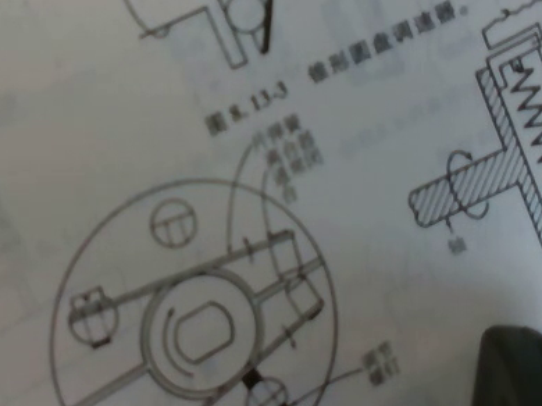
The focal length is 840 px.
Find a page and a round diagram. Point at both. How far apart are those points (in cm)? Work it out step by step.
Page: at (174, 150), depth ≈ 10.8 cm
Round diagram: at (193, 342), depth ≈ 10.9 cm
Difference across the image ≈ 2.5 cm
Depth difference = 10.9 − 10.8 = 0.1 cm
Straight-line distance = √(difference across the image² + depth difference²) = √(2.5² + 0.1²) = 2.5 cm
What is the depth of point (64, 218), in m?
0.104
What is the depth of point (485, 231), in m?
0.122
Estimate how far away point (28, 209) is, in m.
0.103
